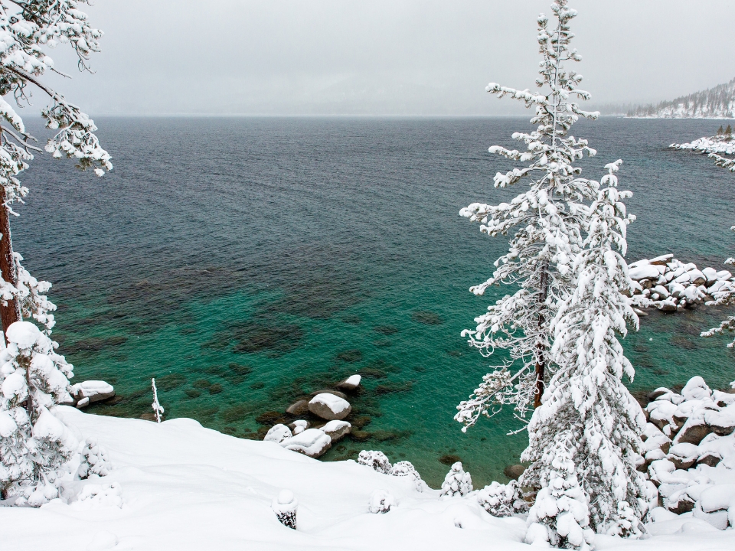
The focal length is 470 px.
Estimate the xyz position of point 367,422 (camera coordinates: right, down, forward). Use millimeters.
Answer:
(1, 9663, 30923)

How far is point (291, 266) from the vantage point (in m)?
54.7

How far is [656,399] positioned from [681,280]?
20.5m

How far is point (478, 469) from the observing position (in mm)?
26896

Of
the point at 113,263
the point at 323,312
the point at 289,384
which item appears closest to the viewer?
the point at 289,384

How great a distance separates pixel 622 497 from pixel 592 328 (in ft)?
15.7

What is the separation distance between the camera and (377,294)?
47.5 meters

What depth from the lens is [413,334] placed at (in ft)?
132

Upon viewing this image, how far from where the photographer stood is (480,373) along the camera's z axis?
115 feet

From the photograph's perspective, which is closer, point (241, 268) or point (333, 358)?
point (333, 358)

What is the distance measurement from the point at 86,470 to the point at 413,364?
26100 millimetres

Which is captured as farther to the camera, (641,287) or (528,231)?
(641,287)

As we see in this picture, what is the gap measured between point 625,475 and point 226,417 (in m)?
24.3

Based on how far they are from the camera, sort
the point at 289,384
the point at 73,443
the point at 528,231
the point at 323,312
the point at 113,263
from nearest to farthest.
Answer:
the point at 73,443 < the point at 528,231 < the point at 289,384 < the point at 323,312 < the point at 113,263

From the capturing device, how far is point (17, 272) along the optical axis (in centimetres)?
1447

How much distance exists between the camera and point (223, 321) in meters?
42.1

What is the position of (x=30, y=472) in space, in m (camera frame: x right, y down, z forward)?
(-7.93, 4.63, 10.76)

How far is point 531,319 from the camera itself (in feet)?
60.8

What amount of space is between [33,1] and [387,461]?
78.0ft

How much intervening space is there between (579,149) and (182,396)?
28.9 metres

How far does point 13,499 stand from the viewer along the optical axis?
36.1 ft

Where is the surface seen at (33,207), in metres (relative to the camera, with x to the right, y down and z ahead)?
(-54.23, -11.11, 74.29)

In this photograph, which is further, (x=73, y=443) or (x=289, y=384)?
(x=289, y=384)
